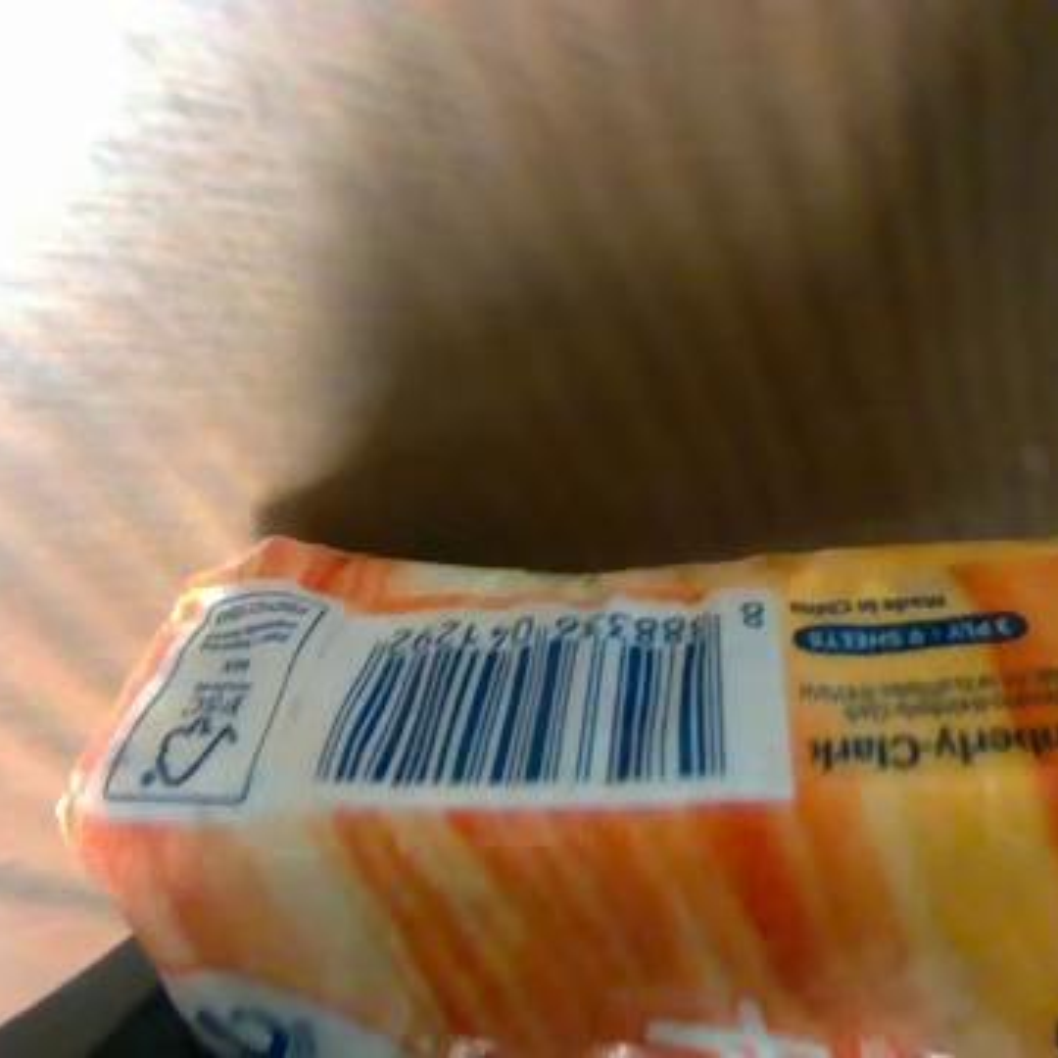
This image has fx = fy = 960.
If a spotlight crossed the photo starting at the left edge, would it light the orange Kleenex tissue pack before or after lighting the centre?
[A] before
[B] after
[B] after
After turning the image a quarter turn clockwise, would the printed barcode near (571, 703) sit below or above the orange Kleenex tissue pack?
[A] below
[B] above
[B] above
